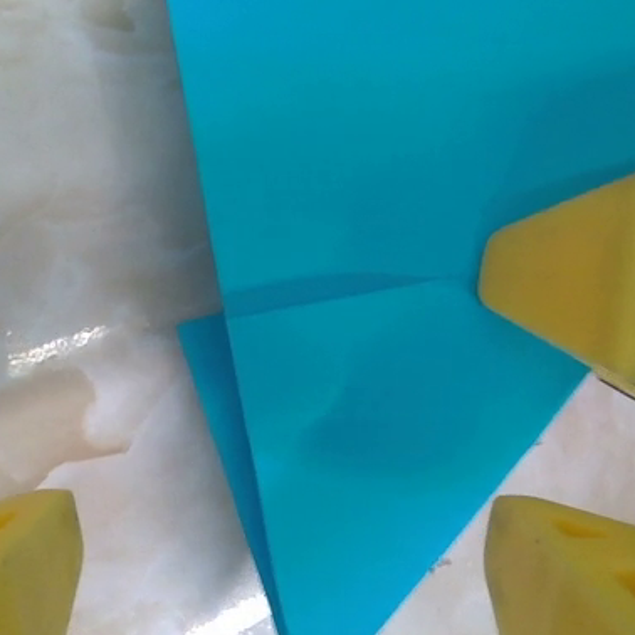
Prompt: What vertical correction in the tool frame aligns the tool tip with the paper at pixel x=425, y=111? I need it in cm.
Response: 4.5 cm up

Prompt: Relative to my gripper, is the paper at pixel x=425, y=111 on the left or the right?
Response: Right

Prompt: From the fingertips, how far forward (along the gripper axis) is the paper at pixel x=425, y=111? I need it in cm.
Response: About 6.3 cm

